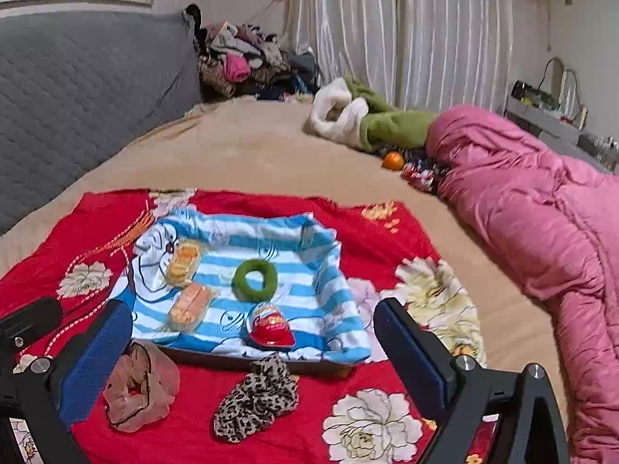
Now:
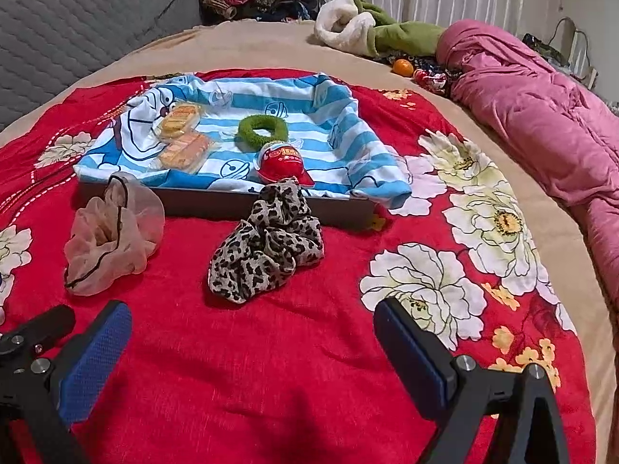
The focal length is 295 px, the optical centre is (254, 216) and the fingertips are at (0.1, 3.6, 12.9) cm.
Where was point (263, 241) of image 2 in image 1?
[252, 404]
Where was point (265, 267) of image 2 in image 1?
[253, 421]
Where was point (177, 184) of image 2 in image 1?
[186, 346]
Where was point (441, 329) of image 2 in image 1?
[380, 455]
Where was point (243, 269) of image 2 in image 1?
[238, 423]
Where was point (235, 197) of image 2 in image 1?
[232, 360]
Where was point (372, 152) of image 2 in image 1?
[344, 314]
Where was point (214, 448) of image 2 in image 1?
out of view
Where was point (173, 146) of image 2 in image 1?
[181, 302]
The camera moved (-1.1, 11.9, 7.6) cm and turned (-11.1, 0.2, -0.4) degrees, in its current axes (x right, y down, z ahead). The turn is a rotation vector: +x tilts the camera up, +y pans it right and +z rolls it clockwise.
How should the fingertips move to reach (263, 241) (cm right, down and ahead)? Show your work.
In image 1: (252, 404)
Lens distortion: too large to triangulate
Depth ≈ 20.7 cm
Right of the camera = (x - centre x) · depth / focal length = (263 - 254) · 20.7 / 295 = 0.6 cm
Down from the camera = (y - centre y) · depth / focal length = (241 - 216) · 20.7 / 295 = 1.8 cm
Offset = (right, down, depth) - fingertips = (0.6, 1.8, 20.7) - (0.1, 3.6, 12.9) = (0.5, -1.8, 7.8) cm
Would the fingertips close on that exact spot? no
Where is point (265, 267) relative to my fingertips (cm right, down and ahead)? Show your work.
In image 1: (253, 421)
Lens distortion: too large to triangulate
Depth ≈ 19.8 cm
Right of the camera = (x - centre x) · depth / focal length = (265 - 254) · 19.8 / 295 = 0.7 cm
Down from the camera = (y - centre y) · depth / focal length = (267 - 216) · 19.8 / 295 = 3.4 cm
Offset = (right, down, depth) - fingertips = (0.7, 3.4, 19.8) - (0.1, 3.6, 12.9) = (0.6, -0.2, 6.9) cm
Would the fingertips close on that exact spot? no
